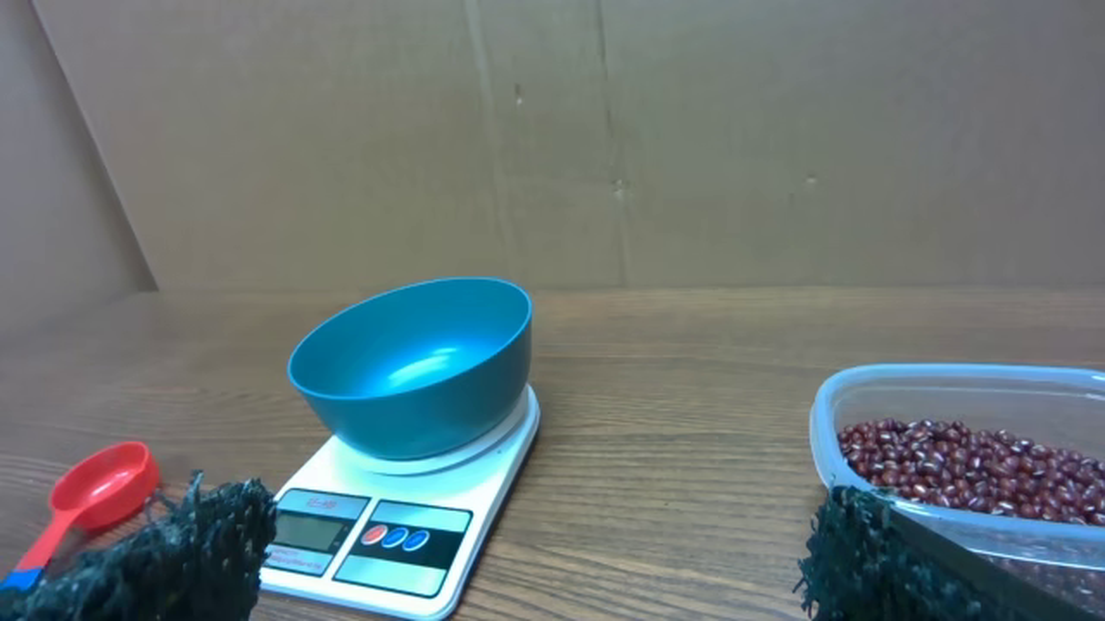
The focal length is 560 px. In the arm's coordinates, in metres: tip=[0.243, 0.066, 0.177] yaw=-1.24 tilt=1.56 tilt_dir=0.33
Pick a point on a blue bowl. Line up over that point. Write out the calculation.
Blue bowl: at (408, 371)
Where the gripper would land: below the image
Offset right in the image ≈ -0.139 m
Offset up in the image ≈ 0.319 m
Image right, in the arm's axes = (cos(yaw), sin(yaw)) = (cos(-1.24), sin(-1.24)) = (0.325, -0.946)
Image up, in the arm's axes = (-sin(yaw), cos(yaw)) = (0.946, 0.325)
Move = offset right × image right + offset up × image up = -0.139 × (0.325, -0.946) + 0.319 × (0.946, 0.325) = (0.257, 0.235) m
Goal = tip + move = (0.243, 0.066) + (0.257, 0.235) = (0.500, 0.301) m
Length of the move = √(0.257² + 0.235²) = 0.348 m
Lined up to begin with (within 0.02 m)? 0.348 ≥ 0.02, so no
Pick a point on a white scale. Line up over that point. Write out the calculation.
White scale: at (385, 520)
Where the gripper would land: below the image
Offset right in the image ≈ -0.126 m
Offset up in the image ≈ 0.181 m
Image right, in the arm's axes = (cos(yaw), sin(yaw)) = (cos(-1.24), sin(-1.24)) = (0.325, -0.946)
Image up, in the arm's axes = (-sin(yaw), cos(yaw)) = (0.946, 0.325)
Move = offset right × image right + offset up × image up = -0.126 × (0.325, -0.946) + 0.181 × (0.946, 0.325) = (0.130, 0.178) m
Goal = tip + move = (0.243, 0.066) + (0.130, 0.178) = (0.373, 0.244) m
Length of the move = √(0.130² + 0.178²) = 0.220 m
Lined up to begin with (within 0.02 m)? 0.220 ≥ 0.02, so no
